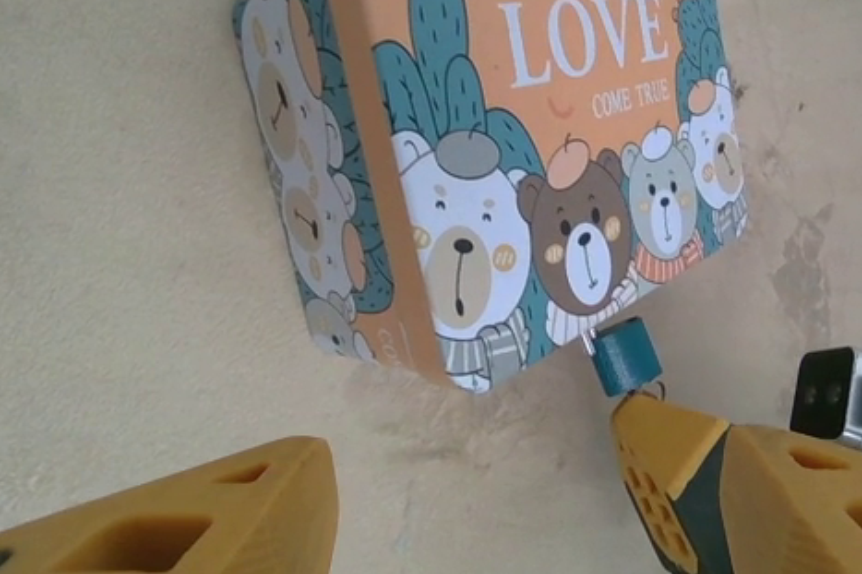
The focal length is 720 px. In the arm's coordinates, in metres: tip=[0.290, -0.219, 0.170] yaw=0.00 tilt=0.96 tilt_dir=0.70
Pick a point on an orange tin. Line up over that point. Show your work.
Orange tin: pixel (497, 117)
Where the gripper would land: (114, 358)
Gap right in the picture ≈ 0.072 m
Gap up in the picture ≈ 0.068 m
Picture right, in the arm's axes = (cos(yaw), sin(yaw)) = (cos(0.00), sin(0.00)) = (1.000, 0.000)
Picture up, in the arm's axes = (-sin(yaw), cos(yaw)) = (0.000, 1.000)
Move = gap right × picture right + gap up × picture up = 0.072 × (1.000, 0.000) + 0.068 × (0.000, 1.000) = (0.072, 0.068) m
New position = tip + move = (0.290, -0.219) + (0.072, 0.068) = (0.362, -0.151) m
Distance to move = √(0.072² + 0.068²) = 0.099 m
Already lined up (within 0.02 m)? 0.099 ≥ 0.02, so no
